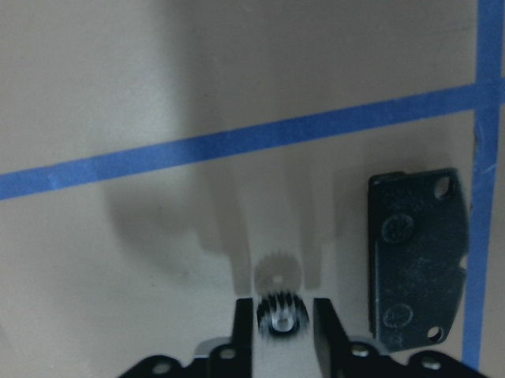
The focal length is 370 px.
Question: What is the distance that the fingertips are from the small black toothed bearing gear located at (282, 316), in centimeters? Reply in plain English.
Answer: Estimated at 0.3 cm.

